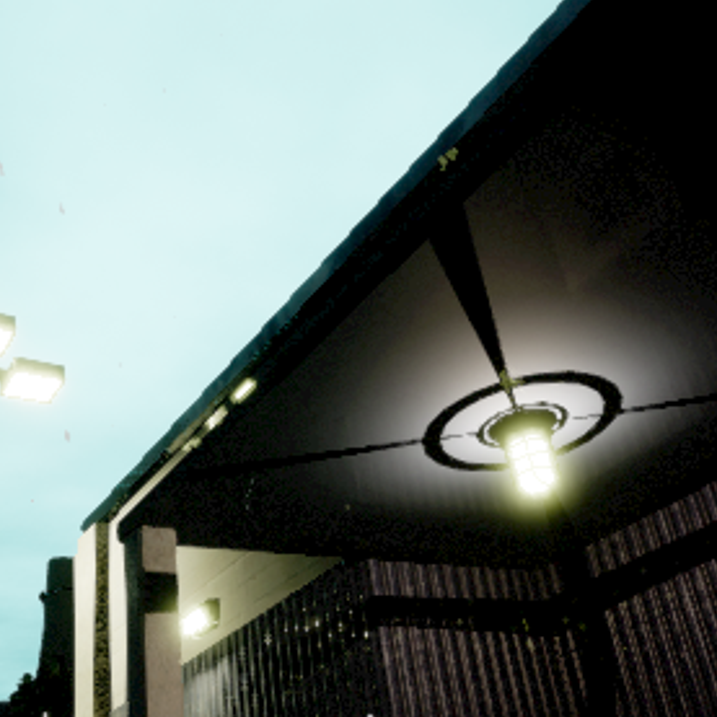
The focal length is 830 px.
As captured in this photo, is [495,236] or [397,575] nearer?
[495,236]

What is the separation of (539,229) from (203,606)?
6299 mm

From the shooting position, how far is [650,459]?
5.74m

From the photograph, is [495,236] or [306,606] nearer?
[495,236]

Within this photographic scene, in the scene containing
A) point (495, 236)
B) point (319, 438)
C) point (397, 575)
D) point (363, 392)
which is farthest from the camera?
point (397, 575)

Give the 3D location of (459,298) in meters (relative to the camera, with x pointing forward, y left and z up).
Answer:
(3.78, -0.48, 0.26)

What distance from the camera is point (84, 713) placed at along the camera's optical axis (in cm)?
1045

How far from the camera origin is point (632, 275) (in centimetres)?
380

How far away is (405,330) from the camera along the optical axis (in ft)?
12.9

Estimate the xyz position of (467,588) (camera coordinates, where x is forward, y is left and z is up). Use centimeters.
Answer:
(706, -97, -203)

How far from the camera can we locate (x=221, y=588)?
28.2 feet

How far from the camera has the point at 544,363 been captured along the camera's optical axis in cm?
438

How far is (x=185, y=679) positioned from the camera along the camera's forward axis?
8.83 m

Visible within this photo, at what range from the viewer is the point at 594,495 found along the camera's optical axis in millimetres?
6186

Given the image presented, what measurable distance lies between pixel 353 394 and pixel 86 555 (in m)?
8.38

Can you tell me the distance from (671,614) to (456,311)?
401 cm

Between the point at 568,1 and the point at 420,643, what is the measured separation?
4.90 meters

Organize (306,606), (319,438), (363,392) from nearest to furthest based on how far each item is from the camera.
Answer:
(363,392)
(319,438)
(306,606)

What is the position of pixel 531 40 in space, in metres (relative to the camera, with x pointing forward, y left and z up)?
(6.05, -1.28, 2.28)

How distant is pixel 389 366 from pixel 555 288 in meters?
0.92

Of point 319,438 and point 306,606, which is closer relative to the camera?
point 319,438

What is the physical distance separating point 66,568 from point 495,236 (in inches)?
2621

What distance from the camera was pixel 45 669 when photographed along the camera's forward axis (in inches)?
1430
